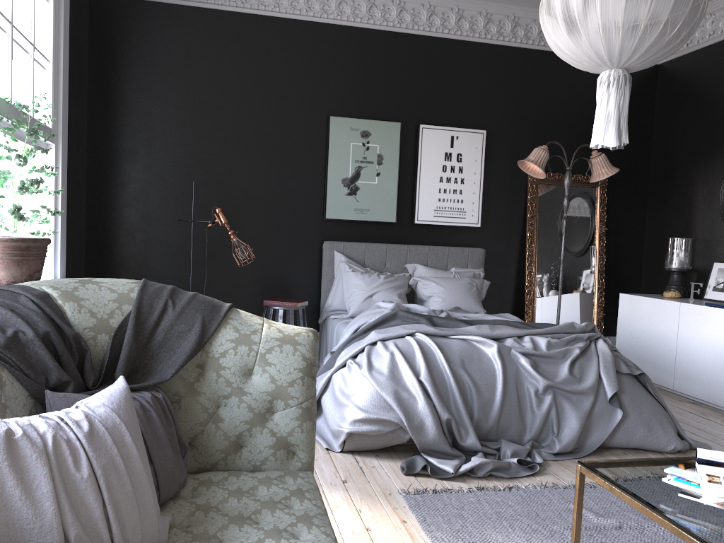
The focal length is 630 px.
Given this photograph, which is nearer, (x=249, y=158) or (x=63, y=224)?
(x=63, y=224)

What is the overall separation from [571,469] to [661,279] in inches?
162

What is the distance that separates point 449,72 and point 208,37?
2.53 meters

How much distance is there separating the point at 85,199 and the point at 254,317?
4182 millimetres

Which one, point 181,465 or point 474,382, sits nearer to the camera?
point 181,465

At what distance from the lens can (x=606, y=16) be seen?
287cm

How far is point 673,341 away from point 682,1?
397cm

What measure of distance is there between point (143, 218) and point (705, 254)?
226 inches

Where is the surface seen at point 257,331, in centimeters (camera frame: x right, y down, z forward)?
(-42, 19, 252)

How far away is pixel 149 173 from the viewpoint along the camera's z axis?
616 cm

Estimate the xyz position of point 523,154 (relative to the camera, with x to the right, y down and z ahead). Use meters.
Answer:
(1.81, -1.45, 7.01)

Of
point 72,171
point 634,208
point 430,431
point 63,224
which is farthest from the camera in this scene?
point 634,208

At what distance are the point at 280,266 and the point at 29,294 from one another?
4.47 metres

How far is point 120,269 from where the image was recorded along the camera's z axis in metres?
6.17

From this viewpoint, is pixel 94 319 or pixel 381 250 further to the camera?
pixel 381 250

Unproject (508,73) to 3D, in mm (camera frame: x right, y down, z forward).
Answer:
(1605, -2311, 6893)

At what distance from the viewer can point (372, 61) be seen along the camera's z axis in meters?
6.55

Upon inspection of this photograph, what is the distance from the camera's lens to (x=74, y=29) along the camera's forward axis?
17.7ft

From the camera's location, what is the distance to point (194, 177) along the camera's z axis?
6254 millimetres

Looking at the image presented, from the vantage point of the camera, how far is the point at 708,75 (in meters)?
6.54

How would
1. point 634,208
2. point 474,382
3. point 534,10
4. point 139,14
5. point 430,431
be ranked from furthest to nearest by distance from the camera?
point 634,208, point 534,10, point 139,14, point 474,382, point 430,431

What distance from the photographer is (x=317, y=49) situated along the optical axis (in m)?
6.42

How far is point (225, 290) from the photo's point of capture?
21.0 feet
